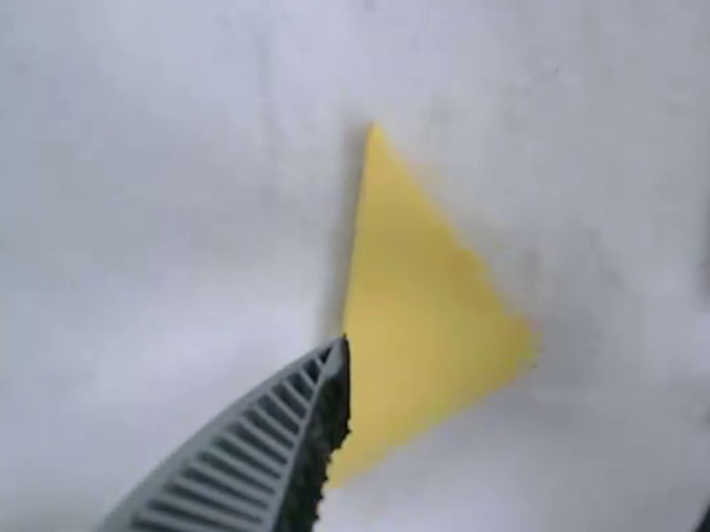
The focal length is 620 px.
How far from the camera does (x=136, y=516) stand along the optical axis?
86 mm

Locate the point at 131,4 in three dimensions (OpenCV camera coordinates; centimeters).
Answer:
(-4.4, -5.1, 12.0)

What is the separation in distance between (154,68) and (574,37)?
0.084 metres

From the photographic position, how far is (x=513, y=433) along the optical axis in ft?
0.533

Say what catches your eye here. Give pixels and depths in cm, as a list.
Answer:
- yellow triangle (420, 333): 15.0 cm

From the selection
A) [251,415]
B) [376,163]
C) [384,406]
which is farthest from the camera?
[384,406]

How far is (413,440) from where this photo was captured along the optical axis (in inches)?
6.49

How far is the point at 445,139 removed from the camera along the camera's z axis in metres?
0.129

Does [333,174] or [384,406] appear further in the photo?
[384,406]

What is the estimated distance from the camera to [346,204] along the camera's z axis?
0.136 meters

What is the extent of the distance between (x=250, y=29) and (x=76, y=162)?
1.92 inches

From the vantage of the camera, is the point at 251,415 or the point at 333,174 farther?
the point at 333,174

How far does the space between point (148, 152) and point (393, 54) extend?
56mm

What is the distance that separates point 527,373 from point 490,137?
0.202 ft

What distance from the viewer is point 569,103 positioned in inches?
4.88

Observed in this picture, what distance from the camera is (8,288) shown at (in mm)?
151

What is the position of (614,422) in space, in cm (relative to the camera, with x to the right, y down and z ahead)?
(6.7, 4.0, 16.0)

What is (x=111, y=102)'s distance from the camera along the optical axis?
130mm
